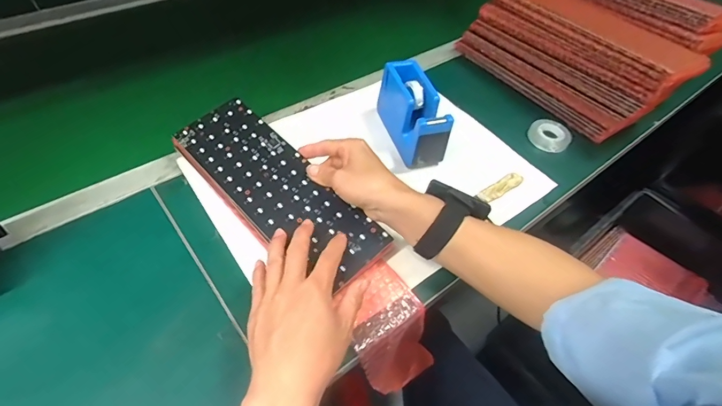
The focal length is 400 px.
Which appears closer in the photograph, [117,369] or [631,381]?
[631,381]

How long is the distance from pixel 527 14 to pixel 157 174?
56.2cm

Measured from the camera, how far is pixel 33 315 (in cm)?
39.2

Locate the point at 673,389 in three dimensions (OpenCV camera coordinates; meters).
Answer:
(0.183, 0.110, 0.237)

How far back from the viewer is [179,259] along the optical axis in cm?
46.4

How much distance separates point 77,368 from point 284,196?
0.258 m

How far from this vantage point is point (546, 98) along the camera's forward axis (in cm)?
61.3

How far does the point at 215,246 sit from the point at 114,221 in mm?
126

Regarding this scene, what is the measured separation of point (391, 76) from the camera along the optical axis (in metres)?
0.527

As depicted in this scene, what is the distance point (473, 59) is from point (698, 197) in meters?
0.925

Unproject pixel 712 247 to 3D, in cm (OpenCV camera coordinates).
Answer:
(70.5, 8.9, 81.0)

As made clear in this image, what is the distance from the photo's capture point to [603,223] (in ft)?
2.599

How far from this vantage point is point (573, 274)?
0.369 metres

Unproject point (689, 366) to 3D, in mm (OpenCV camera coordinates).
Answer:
(192, 96, 235)

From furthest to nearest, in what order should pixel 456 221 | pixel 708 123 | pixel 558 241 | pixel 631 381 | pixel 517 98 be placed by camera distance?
pixel 558 241 → pixel 708 123 → pixel 517 98 → pixel 456 221 → pixel 631 381

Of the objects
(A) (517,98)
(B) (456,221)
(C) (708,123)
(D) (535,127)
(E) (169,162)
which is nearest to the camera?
(B) (456,221)

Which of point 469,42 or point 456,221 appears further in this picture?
point 469,42

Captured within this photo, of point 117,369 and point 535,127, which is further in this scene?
point 535,127

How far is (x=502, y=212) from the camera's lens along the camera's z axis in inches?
23.53

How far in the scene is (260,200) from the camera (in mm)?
433

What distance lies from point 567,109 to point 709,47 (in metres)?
0.192

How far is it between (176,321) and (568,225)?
4.480ft

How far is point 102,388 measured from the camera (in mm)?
388
